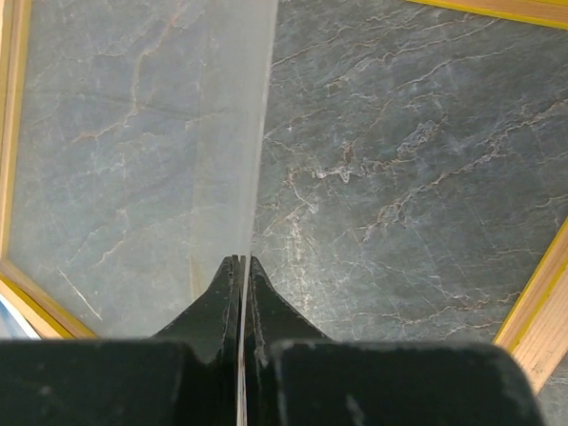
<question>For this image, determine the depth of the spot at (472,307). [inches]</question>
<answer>7.9</answer>
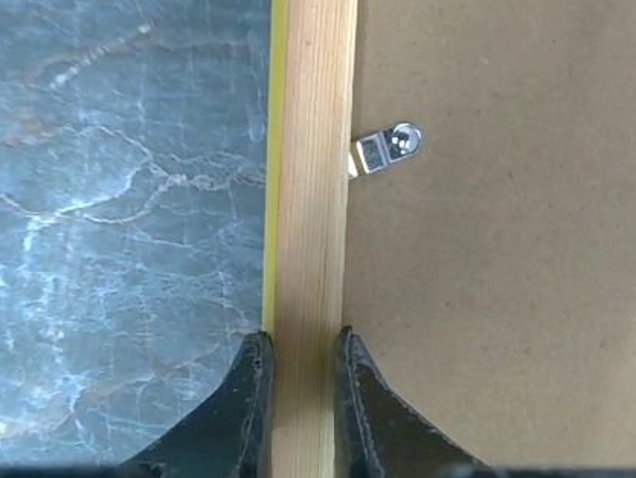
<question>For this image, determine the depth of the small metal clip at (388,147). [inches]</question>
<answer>7.4</answer>
